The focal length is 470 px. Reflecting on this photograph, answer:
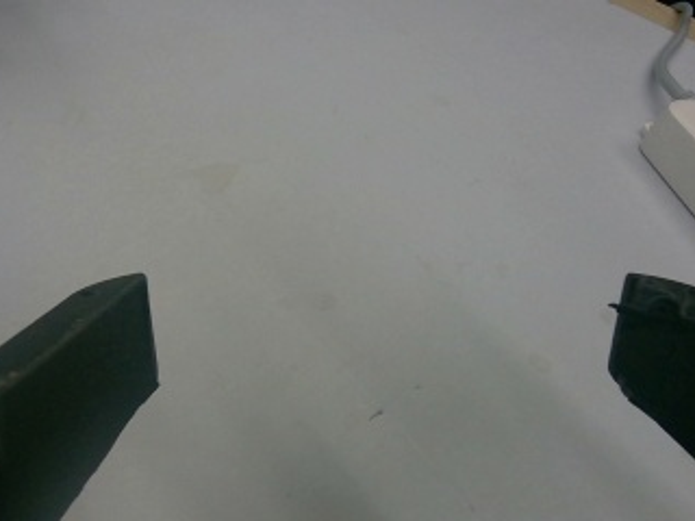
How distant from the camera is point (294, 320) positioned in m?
0.189

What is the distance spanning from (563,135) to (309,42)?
17.2 centimetres

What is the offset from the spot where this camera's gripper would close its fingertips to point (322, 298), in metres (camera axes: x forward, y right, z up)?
(0.084, -0.017, -0.007)

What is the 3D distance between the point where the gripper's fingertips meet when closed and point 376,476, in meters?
0.078

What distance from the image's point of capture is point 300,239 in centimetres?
21.4

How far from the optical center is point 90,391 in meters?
0.070

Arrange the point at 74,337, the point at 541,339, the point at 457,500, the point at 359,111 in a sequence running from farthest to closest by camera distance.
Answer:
the point at 359,111
the point at 541,339
the point at 457,500
the point at 74,337

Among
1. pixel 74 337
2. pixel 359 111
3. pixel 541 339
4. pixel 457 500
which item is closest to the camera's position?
pixel 74 337

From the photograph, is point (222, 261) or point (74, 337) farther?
point (222, 261)

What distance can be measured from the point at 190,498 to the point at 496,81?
0.288 m

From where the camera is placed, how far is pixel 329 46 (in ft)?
1.024

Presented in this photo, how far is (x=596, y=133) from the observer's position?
28.3 centimetres

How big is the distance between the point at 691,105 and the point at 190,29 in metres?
0.304

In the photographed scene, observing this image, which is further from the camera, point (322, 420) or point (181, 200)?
point (181, 200)

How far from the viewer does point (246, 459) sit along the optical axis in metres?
0.157

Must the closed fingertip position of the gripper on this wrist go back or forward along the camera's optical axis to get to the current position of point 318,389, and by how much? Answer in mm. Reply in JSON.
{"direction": "forward", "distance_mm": 61}

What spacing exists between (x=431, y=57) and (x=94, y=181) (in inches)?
8.75

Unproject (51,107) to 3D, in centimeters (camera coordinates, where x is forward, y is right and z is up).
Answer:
(25.0, -16.0, 8.3)

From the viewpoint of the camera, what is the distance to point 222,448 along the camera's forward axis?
158mm

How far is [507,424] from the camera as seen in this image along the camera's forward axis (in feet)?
0.567

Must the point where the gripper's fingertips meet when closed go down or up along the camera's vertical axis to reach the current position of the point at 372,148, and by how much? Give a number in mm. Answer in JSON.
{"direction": "up", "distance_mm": 69}

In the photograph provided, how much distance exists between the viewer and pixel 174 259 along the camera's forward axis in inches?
7.89

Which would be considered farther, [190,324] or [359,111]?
[359,111]

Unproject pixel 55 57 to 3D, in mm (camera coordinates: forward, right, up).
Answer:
(278, -175, 122)

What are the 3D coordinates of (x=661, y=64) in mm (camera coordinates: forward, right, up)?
(318, 210, 132)

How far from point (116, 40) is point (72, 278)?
183 mm

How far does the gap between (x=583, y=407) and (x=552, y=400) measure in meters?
0.012
